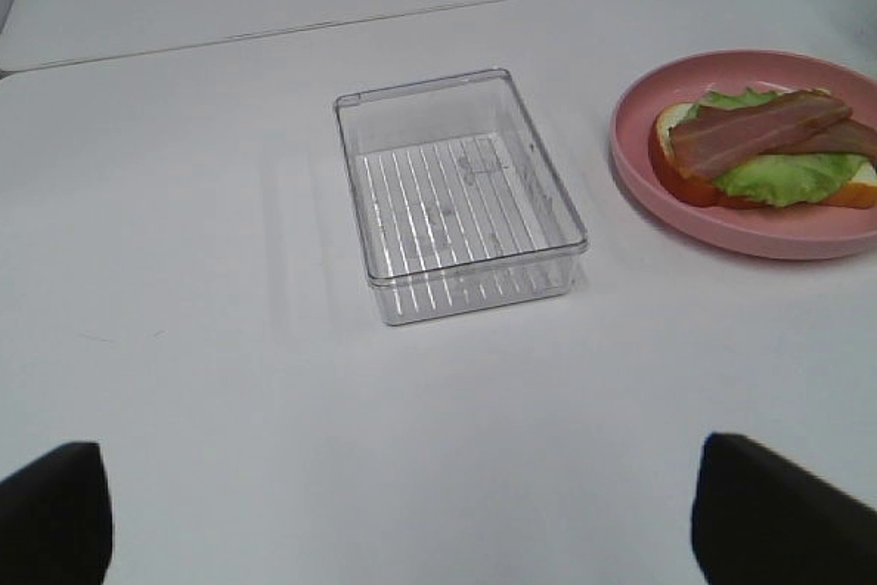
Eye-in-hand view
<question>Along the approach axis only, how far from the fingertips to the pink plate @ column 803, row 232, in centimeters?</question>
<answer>35.3</answer>
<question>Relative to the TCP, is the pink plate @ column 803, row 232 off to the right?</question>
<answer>Yes.</answer>
